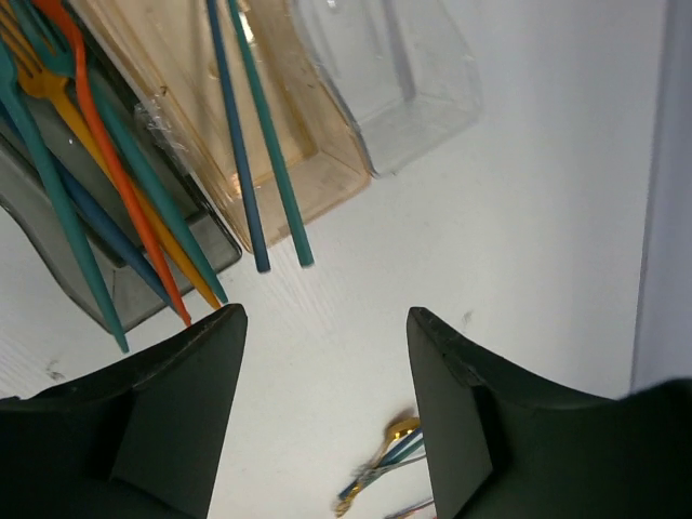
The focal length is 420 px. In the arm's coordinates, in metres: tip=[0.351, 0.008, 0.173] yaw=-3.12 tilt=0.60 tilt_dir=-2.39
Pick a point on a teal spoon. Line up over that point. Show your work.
Teal spoon: pixel (47, 40)
Where the gripper would land: (254, 225)
Offset right in the picture ≈ -0.074 m
Offset up in the picture ≈ 0.086 m
Picture right, in the arm's axes = (cos(yaw), sin(yaw)) = (cos(-3.12), sin(-3.12)) = (-1.000, -0.022)
Picture up, in the arm's axes = (-sin(yaw), cos(yaw)) = (0.022, -1.000)
Move = offset right * picture right + offset up * picture up = -0.074 * (-1.000, -0.022) + 0.086 * (0.022, -1.000) = (0.076, -0.084) m
New position = tip + move = (0.351, 0.008) + (0.076, -0.084) = (0.427, -0.076) m
Distance to move = sqrt(0.076^2 + (-0.084)^2) = 0.113 m
Lined up before moving (within 0.02 m)? 0.113 >= 0.02, so no
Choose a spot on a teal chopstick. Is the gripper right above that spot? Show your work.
Teal chopstick: pixel (301, 242)
Where the gripper would land: (254, 225)
Offset right in the picture ≈ 0.022 m
Offset up in the picture ≈ -0.011 m
Picture right, in the arm's axes = (cos(yaw), sin(yaw)) = (cos(-3.12), sin(-3.12)) = (-1.000, -0.022)
Picture up, in the arm's axes = (-sin(yaw), cos(yaw)) = (0.022, -1.000)
Move = offset right * picture right + offset up * picture up = 0.022 * (-1.000, -0.022) + (-0.011) * (0.022, -1.000) = (-0.022, 0.011) m
New position = tip + move = (0.351, 0.008) + (-0.022, 0.011) = (0.329, 0.019) m
Distance to move = sqrt((-0.022)^2 + 0.011^2) = 0.025 m
Lined up (within 0.02 m)? 0.025 >= 0.02, so no
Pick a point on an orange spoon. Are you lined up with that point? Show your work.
Orange spoon: pixel (84, 91)
Where the gripper would land: (254, 225)
Offset right in the picture ≈ -0.064 m
Offset up in the picture ≈ 0.065 m
Picture right, in the arm's axes = (cos(yaw), sin(yaw)) = (cos(-3.12), sin(-3.12)) = (-1.000, -0.022)
Picture up, in the arm's axes = (-sin(yaw), cos(yaw)) = (0.022, -1.000)
Move = offset right * picture right + offset up * picture up = -0.064 * (-1.000, -0.022) + 0.065 * (0.022, -1.000) = (0.065, -0.064) m
New position = tip + move = (0.351, 0.008) + (0.065, -0.064) = (0.416, -0.056) m
Distance to move = sqrt(0.065^2 + (-0.064)^2) = 0.091 m
Lined up (within 0.02 m)? 0.091 >= 0.02, so no
